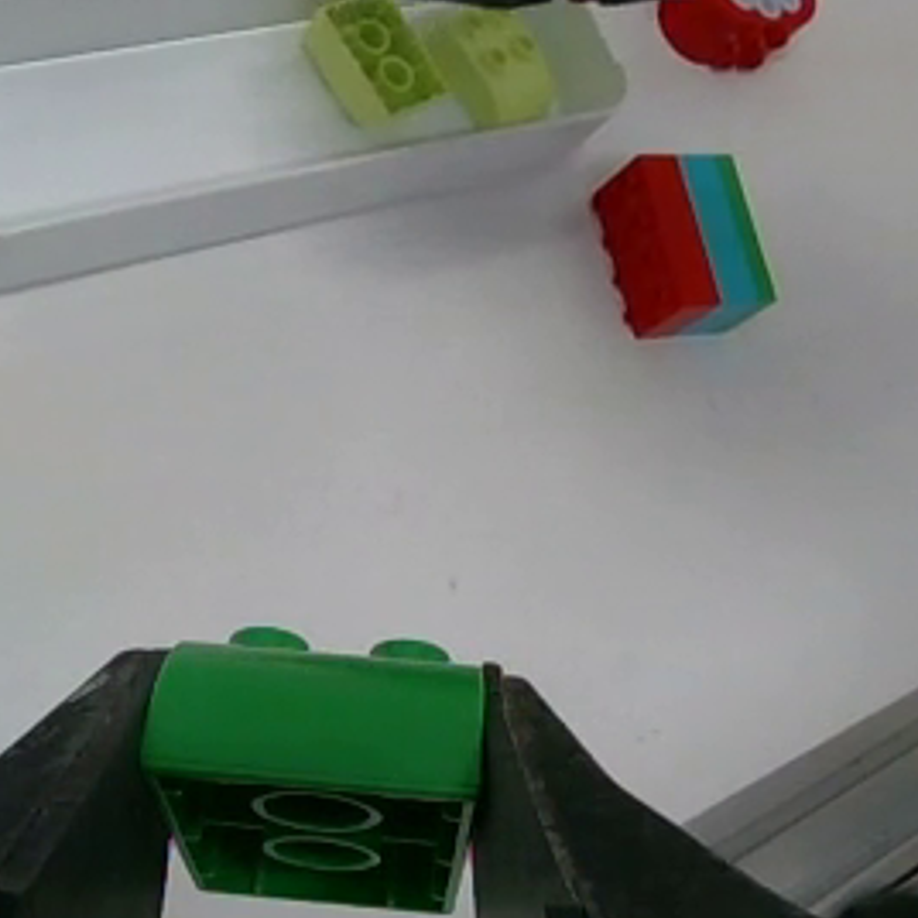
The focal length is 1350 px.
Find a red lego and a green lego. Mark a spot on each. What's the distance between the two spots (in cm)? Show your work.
Red lego: at (652, 238), depth ≈ 51.0 cm
Green lego: at (361, 42), depth ≈ 47.8 cm
Gap across the image ≈ 12.7 cm
Depth gap = 51.0 − 47.8 = 3.2 cm
Straight-line distance = √(gap across the image² + depth gap²) = √(12.7² + 3.2²) = 13.1 cm
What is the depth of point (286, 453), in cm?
44.8
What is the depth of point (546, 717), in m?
0.12
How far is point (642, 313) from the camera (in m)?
0.52
